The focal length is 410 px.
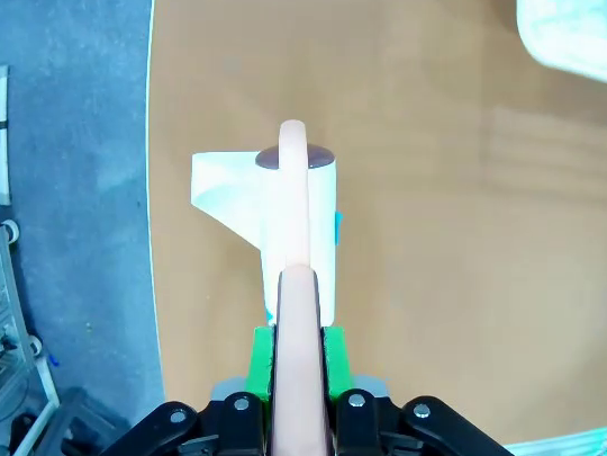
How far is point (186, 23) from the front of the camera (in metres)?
0.339

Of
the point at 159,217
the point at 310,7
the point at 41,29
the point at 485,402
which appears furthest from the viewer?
the point at 41,29

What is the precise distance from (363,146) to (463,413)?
0.364 metres

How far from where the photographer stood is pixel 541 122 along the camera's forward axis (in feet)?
1.192

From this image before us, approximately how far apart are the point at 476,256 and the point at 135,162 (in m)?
1.044

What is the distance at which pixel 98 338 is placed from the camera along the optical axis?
1.332 m

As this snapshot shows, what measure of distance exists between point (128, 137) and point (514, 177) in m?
1.079

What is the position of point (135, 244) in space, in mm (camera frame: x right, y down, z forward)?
(-538, 51, 1231)

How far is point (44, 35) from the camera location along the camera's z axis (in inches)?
40.30

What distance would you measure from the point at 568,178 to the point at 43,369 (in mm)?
1782

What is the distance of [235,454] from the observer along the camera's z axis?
8.8cm

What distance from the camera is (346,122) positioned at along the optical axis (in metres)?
0.368

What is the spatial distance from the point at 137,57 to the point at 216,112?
2.946 ft

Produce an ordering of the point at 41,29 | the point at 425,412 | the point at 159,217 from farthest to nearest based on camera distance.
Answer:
1. the point at 41,29
2. the point at 159,217
3. the point at 425,412

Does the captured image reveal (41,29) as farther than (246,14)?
Yes

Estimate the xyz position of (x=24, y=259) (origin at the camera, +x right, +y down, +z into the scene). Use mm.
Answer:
(-1021, 107, 1246)

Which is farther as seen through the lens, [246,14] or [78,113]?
[78,113]

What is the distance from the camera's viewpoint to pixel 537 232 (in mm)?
398

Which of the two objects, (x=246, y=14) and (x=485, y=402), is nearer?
(x=246, y=14)

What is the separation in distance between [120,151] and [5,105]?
0.497 m

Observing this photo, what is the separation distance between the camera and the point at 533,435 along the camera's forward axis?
488mm

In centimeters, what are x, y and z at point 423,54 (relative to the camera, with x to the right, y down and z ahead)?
(11.2, -16.2, 34.8)

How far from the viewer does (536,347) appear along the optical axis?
44.1cm
